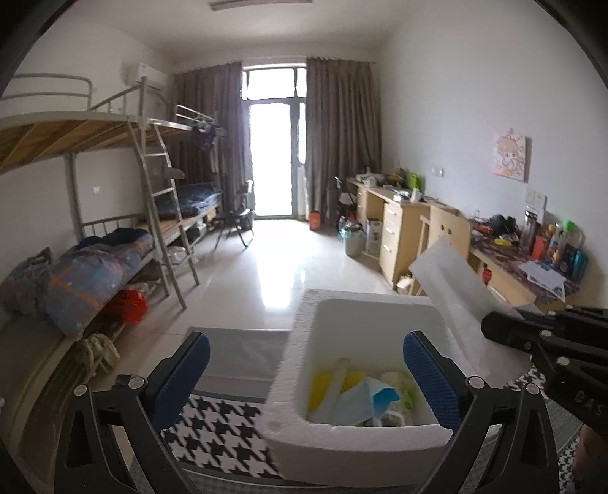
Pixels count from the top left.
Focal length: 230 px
Can you tell how far the surface at (125, 201) is from the camera (cm)? Digits only. 218
What depth would a depth sensor at the camera report for the surface at (301, 225) (cm)? Digits only. 354
Is the surface at (168, 170) less than 280 centimeters from the camera? Write 1 for yes and 0 for no. 1
